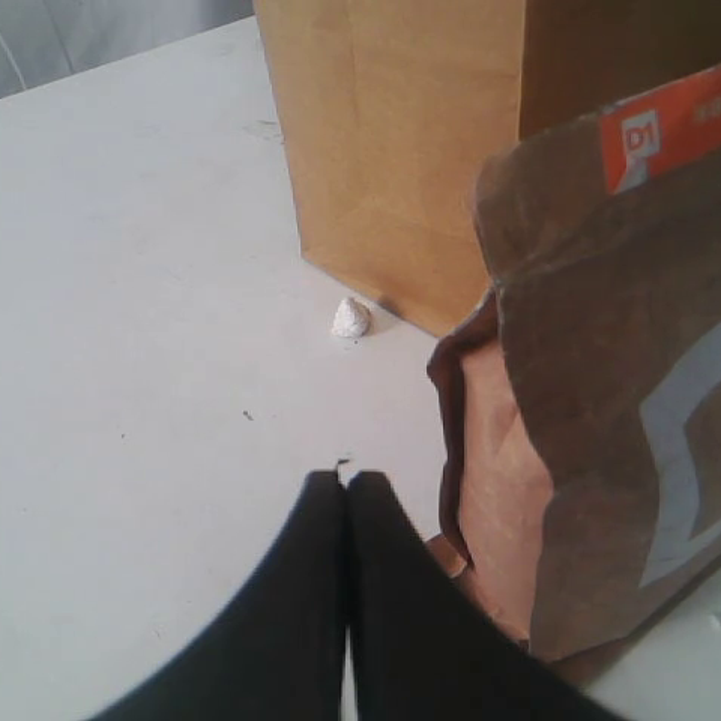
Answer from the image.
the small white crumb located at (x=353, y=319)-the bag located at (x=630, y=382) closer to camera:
The bag.
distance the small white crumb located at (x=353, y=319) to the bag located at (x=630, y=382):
0.20 metres.
